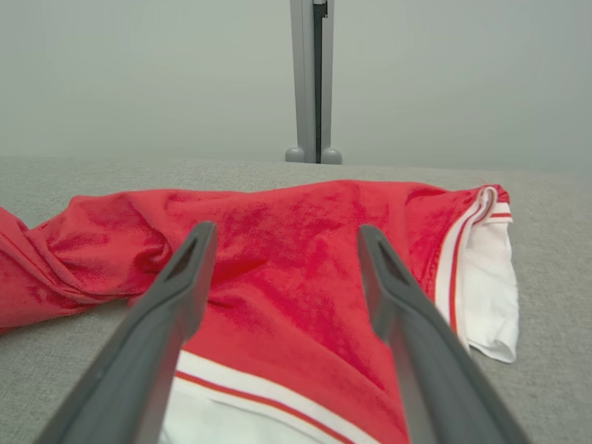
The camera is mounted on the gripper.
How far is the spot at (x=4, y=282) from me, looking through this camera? about 202 mm
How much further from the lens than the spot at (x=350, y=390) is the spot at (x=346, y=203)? about 85 mm
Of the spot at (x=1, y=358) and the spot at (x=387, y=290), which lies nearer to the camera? the spot at (x=387, y=290)
